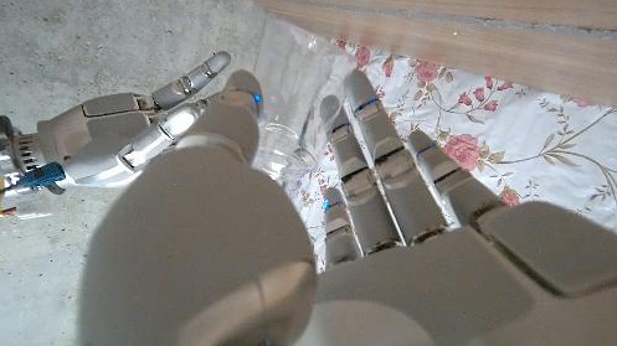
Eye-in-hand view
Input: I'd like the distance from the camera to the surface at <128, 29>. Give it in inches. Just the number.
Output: 25.7
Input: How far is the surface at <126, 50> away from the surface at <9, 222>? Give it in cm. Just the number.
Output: 44.4
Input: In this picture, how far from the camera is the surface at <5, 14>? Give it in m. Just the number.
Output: 0.552
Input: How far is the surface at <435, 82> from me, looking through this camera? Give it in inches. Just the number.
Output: 23.5
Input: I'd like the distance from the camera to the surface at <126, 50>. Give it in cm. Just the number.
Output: 66.4
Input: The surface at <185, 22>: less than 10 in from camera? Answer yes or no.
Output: no
